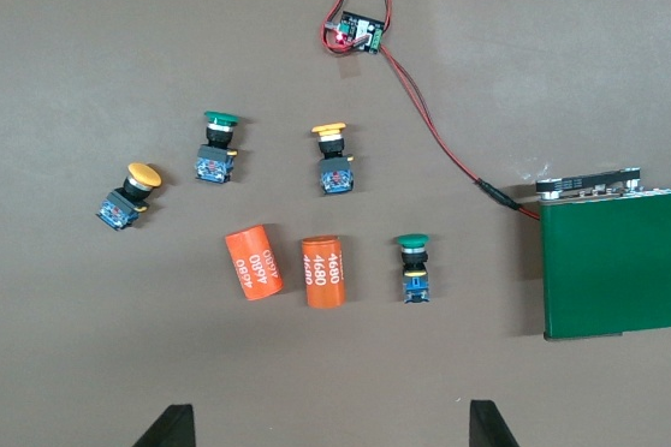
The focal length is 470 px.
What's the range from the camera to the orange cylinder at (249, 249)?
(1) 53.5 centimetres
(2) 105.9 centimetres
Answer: (1)
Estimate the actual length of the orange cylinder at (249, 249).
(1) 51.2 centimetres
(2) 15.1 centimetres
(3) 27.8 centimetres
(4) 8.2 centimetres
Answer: (4)
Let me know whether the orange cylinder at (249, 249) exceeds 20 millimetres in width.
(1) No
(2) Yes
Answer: (2)
